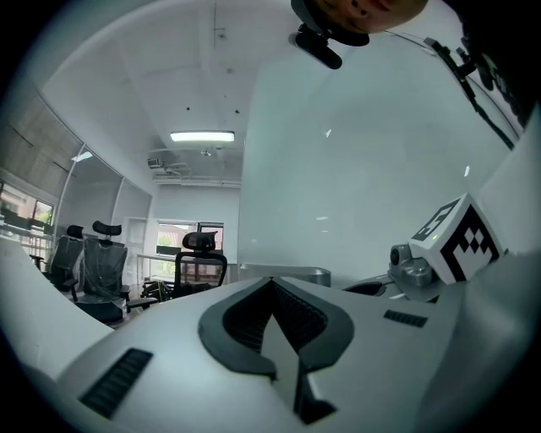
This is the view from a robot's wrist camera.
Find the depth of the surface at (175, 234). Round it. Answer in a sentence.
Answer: From the viewpoint of this photo, the surface at (175, 234) is 11 ft away.
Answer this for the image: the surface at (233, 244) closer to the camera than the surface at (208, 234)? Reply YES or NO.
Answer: NO.
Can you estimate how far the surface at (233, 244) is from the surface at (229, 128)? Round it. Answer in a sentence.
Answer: The distance from the surface at (229, 128) to the surface at (233, 244) is 10 ft.
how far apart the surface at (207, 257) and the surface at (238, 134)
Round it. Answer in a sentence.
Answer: Between the surface at (207, 257) and the surface at (238, 134), the distance is 10 ft.
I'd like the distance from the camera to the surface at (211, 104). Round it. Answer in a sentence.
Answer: The image puts the surface at (211, 104) at a depth of 6 ft.
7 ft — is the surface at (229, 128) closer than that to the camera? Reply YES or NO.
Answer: NO.
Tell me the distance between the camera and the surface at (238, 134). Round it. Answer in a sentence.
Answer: Along the camera's viewing axis, the surface at (238, 134) is 9 ft out.
